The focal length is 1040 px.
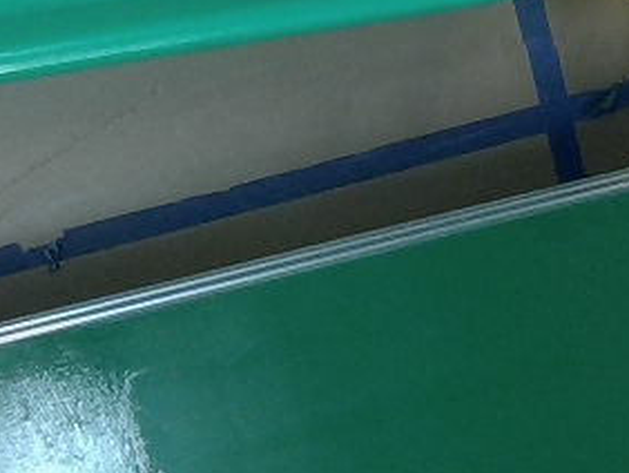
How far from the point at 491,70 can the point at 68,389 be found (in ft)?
0.560

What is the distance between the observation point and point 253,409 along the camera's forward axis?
304mm

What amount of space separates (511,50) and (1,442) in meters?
0.203

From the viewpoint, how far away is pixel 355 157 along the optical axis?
357 millimetres

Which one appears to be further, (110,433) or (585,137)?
(585,137)

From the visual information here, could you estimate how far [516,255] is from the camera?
293mm

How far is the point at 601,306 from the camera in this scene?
11.64 inches

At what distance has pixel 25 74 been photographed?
1.078 ft

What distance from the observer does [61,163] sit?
0.359 m

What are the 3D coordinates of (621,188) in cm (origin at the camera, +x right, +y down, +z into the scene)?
(8.7, -1.4, 28.9)

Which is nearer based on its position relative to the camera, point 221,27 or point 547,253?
point 547,253

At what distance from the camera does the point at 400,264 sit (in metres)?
0.294

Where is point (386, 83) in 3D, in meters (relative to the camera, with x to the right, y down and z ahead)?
(0.025, -0.052, 0.352)

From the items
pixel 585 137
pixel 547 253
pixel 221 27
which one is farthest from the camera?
pixel 585 137

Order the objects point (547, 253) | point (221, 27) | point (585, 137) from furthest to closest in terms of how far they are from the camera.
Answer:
point (585, 137) > point (221, 27) > point (547, 253)

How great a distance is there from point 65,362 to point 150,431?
0.031 m

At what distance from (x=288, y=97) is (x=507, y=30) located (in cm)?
7.7

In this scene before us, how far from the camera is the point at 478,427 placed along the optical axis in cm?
30.4

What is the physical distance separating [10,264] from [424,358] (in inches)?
6.02

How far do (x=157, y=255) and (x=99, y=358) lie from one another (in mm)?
69

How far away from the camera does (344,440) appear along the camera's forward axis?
0.305 m

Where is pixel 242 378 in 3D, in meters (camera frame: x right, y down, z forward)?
(-0.021, 0.041, 0.302)
